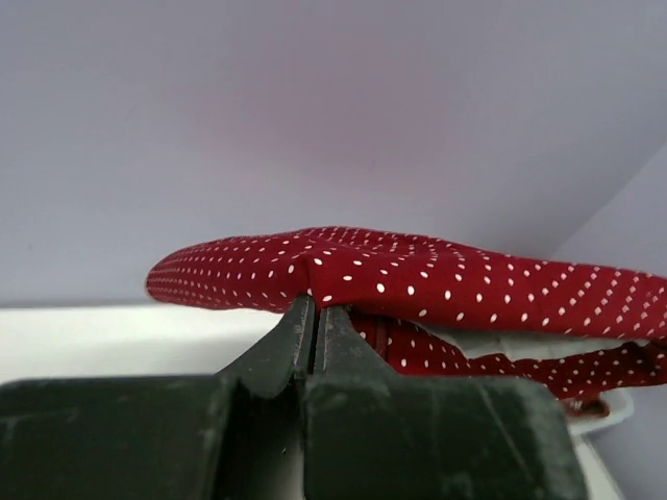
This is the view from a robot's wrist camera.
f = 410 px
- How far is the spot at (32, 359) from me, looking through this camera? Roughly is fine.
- About 56 centimeters.
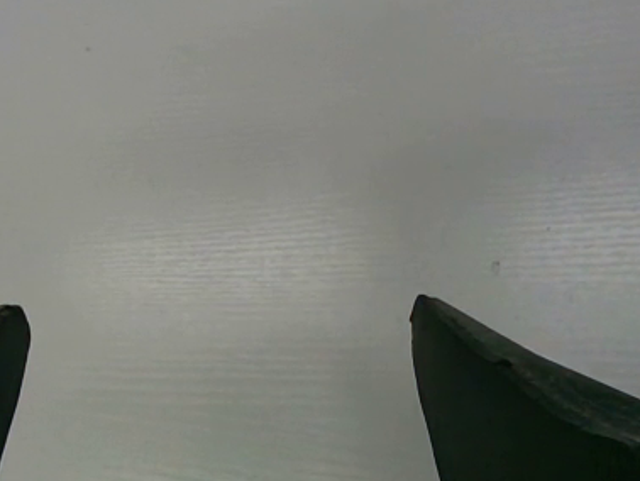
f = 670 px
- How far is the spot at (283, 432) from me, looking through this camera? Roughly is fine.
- About 29 centimeters.
